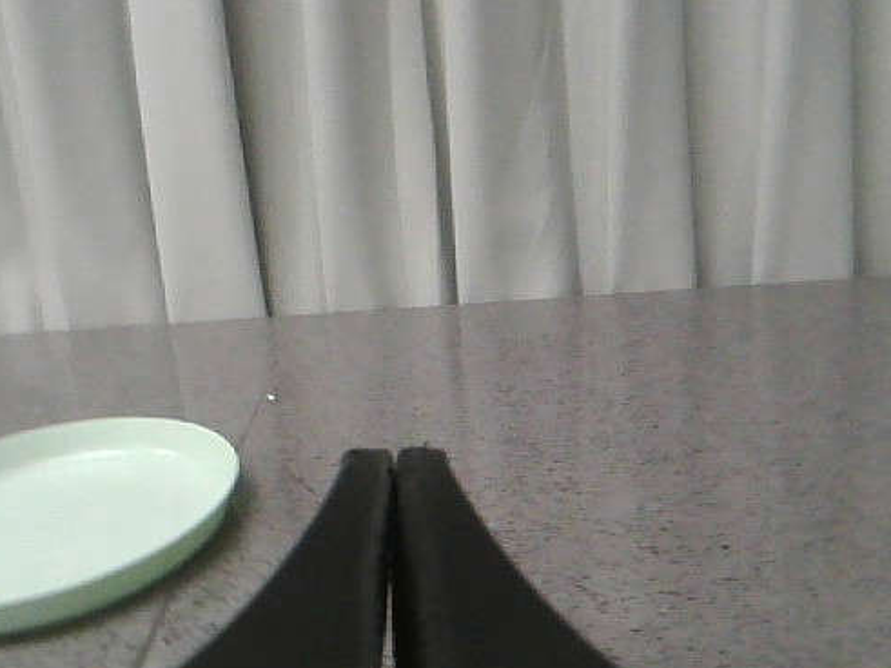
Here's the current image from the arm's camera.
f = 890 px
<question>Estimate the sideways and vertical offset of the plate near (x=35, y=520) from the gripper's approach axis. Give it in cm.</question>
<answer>18.3 cm left, 20.9 cm down</answer>
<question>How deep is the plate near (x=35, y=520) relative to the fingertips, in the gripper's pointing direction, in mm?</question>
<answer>294 mm</answer>
